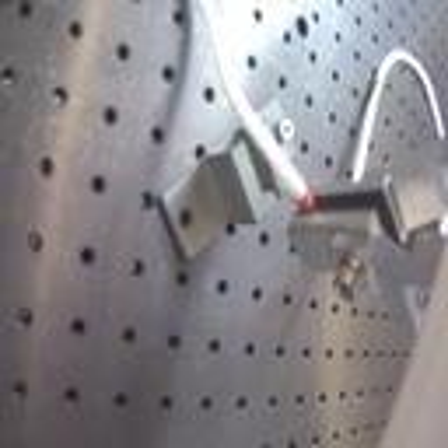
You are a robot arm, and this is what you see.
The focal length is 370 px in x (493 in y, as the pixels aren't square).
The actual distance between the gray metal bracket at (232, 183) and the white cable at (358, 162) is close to 127 millimetres.
